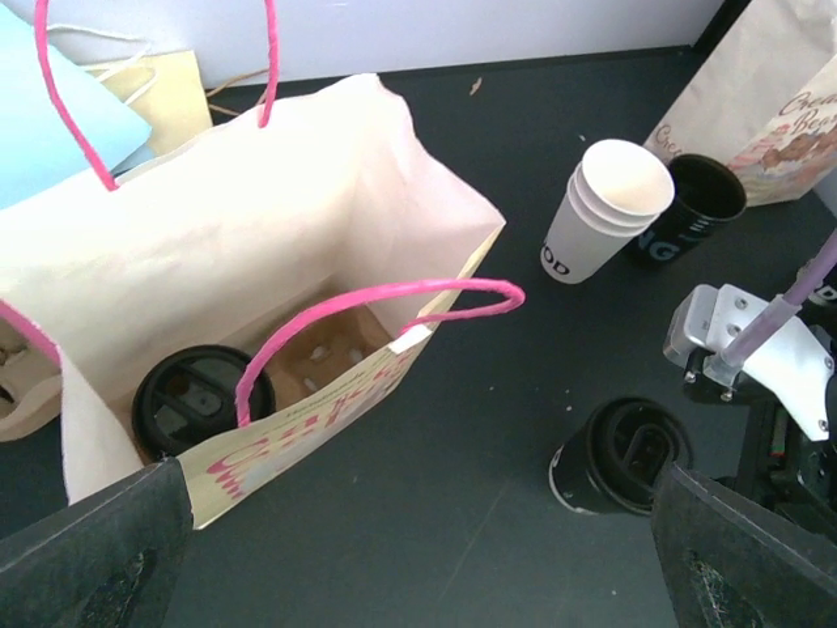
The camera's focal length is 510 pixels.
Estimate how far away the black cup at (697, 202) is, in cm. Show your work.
Physical size ~ 11.5 cm
Edge pixels: (666, 263), (718, 164)
Size in pixels = sqrt((718 - 666)**2 + (263 - 164)**2) = 112 px
Depth = focal length * physical size / size in pixels = 510 * 11.5 / 112 = 52.4 cm
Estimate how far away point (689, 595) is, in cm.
8.2
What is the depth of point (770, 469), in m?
0.24
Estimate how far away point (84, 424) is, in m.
0.19
